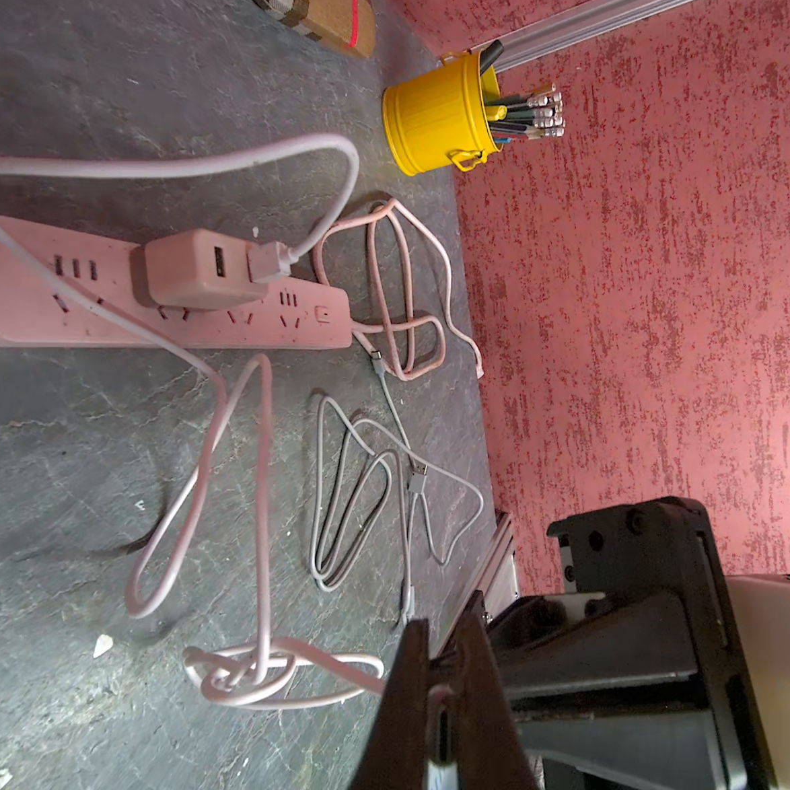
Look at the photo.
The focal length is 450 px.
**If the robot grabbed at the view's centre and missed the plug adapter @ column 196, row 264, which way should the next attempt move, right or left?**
left

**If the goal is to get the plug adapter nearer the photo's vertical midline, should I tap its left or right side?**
left

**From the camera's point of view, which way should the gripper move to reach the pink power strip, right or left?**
left

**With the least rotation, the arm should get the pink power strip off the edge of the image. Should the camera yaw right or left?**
right

